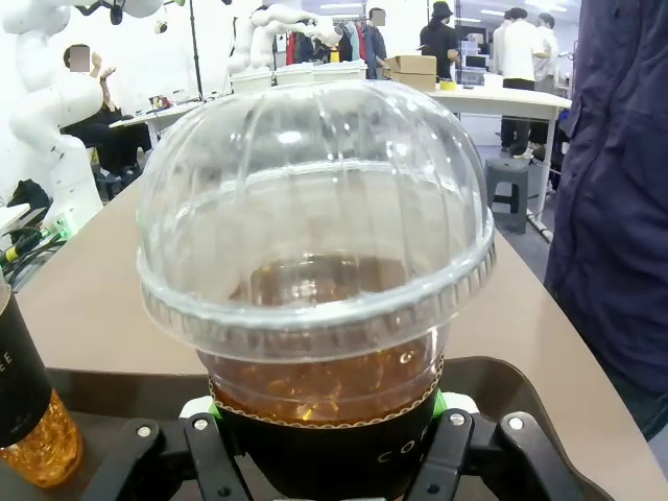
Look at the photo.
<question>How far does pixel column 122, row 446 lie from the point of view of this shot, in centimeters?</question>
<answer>around 8.2cm</answer>
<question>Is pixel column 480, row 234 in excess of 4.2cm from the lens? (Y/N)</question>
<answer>Y</answer>
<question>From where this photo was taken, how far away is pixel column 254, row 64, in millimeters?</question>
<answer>around 2212mm</answer>
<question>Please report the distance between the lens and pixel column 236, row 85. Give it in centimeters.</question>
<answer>around 69.3cm</answer>
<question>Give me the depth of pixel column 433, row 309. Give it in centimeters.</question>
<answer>around 8.1cm</answer>
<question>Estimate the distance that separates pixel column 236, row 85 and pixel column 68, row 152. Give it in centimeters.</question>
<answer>around 42.6cm</answer>
